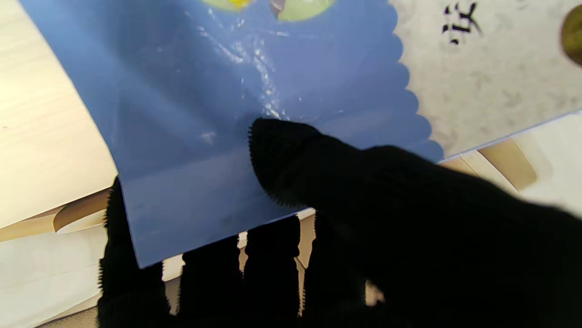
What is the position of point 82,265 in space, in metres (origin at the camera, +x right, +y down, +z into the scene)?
(-0.368, 0.189, 0.457)

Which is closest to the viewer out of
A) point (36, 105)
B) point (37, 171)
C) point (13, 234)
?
point (36, 105)

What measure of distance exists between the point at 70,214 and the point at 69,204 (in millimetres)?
17

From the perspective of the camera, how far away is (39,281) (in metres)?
0.433

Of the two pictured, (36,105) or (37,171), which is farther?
(37,171)

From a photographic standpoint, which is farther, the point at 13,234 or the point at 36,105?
the point at 13,234

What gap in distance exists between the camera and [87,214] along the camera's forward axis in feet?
1.455

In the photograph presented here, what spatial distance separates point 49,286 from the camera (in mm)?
437

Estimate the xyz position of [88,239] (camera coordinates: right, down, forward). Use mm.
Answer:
(-358, 143, 460)

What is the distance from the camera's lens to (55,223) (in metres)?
0.439

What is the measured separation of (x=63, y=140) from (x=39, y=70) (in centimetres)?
10.3

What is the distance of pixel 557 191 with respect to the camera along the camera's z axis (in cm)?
47.8

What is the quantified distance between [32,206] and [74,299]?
21.2 centimetres

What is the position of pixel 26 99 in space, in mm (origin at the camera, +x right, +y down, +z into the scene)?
(-167, -42, 160)

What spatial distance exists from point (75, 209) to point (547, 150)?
3.024 feet

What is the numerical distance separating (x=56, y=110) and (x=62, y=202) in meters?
0.294

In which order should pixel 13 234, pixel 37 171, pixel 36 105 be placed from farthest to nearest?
1. pixel 13 234
2. pixel 37 171
3. pixel 36 105

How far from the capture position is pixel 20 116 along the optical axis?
172 mm

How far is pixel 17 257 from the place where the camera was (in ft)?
1.396

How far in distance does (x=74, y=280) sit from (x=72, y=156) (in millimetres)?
333

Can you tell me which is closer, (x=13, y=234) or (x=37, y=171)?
(x=37, y=171)

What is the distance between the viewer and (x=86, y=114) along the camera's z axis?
201 mm

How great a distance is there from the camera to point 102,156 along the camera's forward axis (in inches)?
11.40
